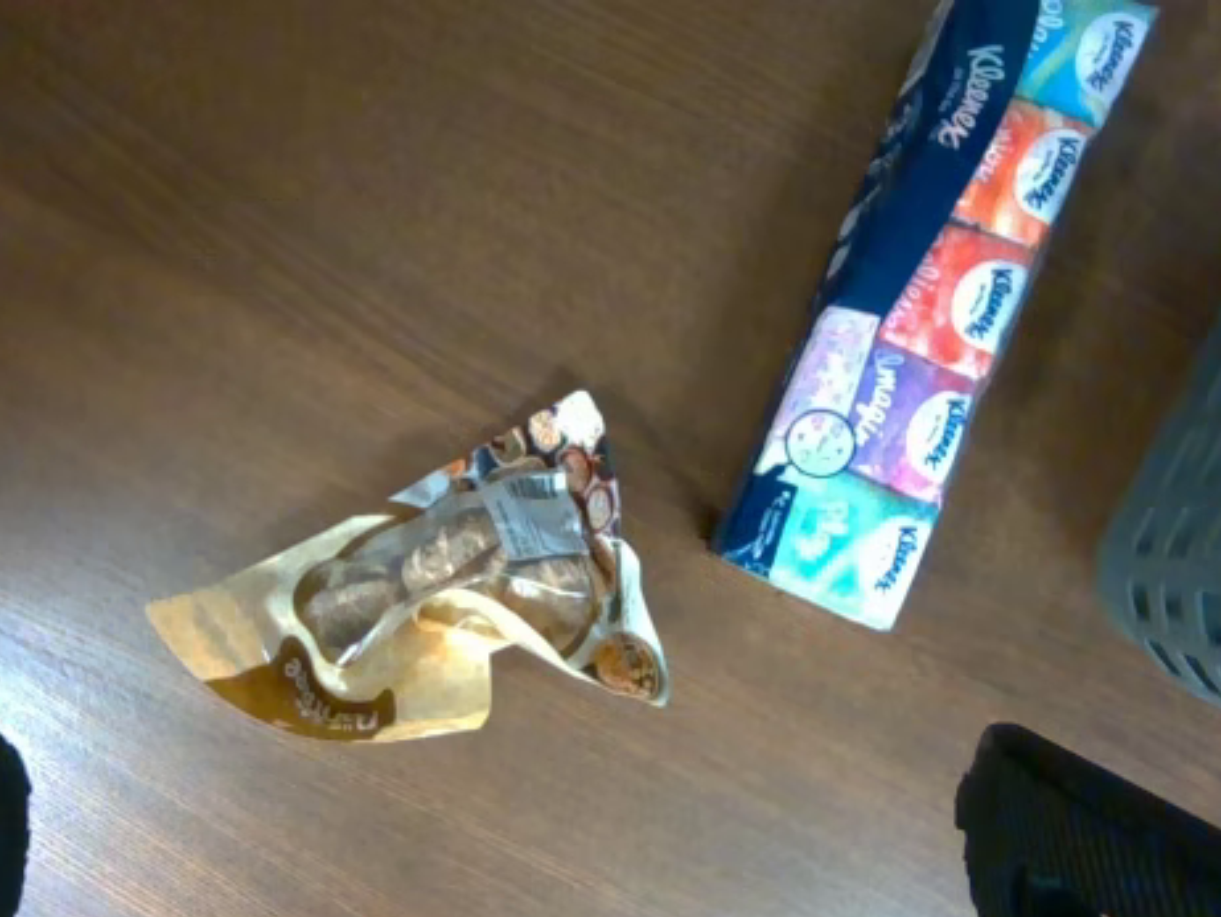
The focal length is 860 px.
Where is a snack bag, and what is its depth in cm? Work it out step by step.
Position in the image: (347, 635)
Edge pixels: (270, 723), (624, 545)
Apparent size = √((624 − 270)² + (723 − 545)²) = 396 px
Physical size ≈ 16.1 cm
Depth = focal length × physical size ÷ apparent size = 860 × 16.1 ÷ 396 = 35.0 cm
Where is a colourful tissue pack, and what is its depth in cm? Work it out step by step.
Position in the image: (1021, 64)
Edge pixels: (837, 243), (1017, 320)
Apparent size = √((1017 − 837)² + (320 − 243)²) = 196 px
Physical size ≈ 7.6 cm
Depth = focal length × physical size ÷ apparent size = 860 × 7.6 ÷ 196 = 33.3 cm
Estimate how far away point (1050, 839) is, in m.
0.076
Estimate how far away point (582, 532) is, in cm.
37.4
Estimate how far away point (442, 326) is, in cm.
40.3
